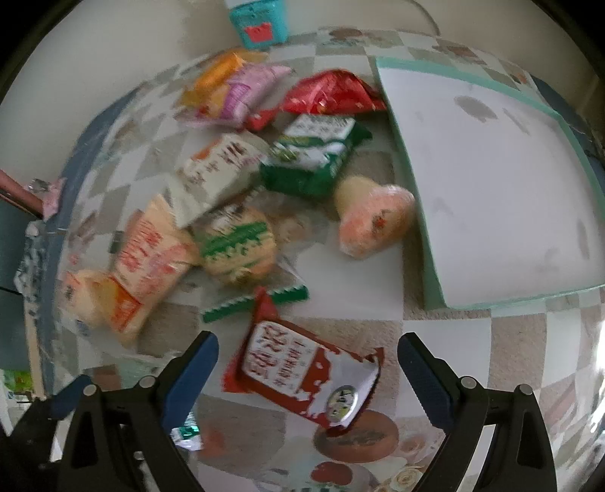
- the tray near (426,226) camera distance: 10.6cm.
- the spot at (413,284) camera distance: 13.1cm.
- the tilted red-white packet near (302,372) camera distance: 10.2cm.
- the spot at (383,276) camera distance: 13.5cm.
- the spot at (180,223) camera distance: 14.8cm.
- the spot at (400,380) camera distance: 11.8cm.
